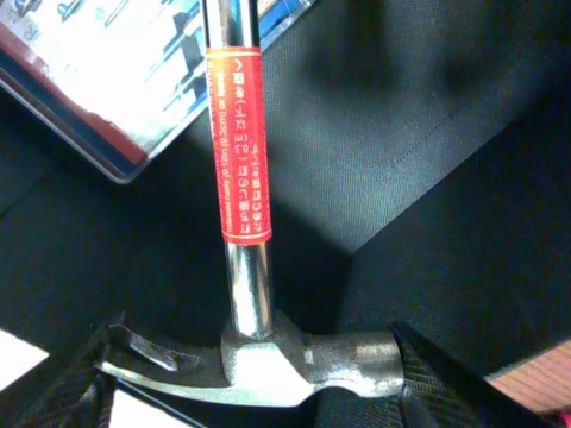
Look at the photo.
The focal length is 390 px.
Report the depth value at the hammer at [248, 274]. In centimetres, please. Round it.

8

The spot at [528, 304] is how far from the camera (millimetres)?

101

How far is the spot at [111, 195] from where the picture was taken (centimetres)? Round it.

14

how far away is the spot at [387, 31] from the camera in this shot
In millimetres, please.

128

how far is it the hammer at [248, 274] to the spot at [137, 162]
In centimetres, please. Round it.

8

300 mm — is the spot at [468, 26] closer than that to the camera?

yes

